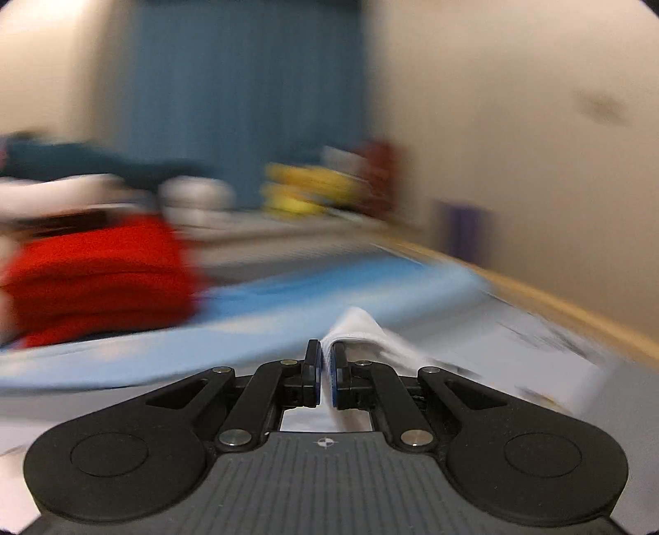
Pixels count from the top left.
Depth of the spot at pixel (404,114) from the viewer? 140 centimetres
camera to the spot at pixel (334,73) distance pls 175 centimetres
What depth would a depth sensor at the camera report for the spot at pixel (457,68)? 116 centimetres
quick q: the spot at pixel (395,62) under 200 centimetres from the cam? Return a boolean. true
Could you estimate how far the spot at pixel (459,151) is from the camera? 131 centimetres
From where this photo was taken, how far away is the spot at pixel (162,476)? 4 centimetres
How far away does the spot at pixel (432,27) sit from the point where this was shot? 118 centimetres
